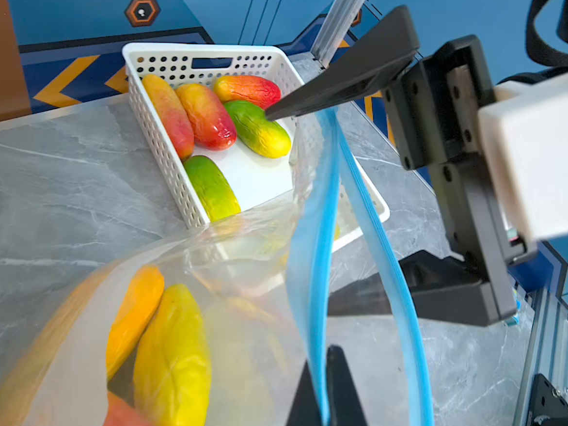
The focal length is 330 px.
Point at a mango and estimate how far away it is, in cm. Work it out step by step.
Position in the image: (213, 127)
Edge pixels: (194, 83), (221, 149)
Size in pixels = √((221 - 194)² + (149 - 83)²) = 71 px
Physical size ≈ 10.0 cm
Depth = focal length · physical size / size in pixels = 330 · 10.0 / 71 = 46.5 cm
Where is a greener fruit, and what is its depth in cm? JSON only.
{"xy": [210, 183], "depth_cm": 40.5}
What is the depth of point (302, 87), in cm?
16.2
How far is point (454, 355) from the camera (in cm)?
50.2
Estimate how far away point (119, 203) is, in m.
0.390
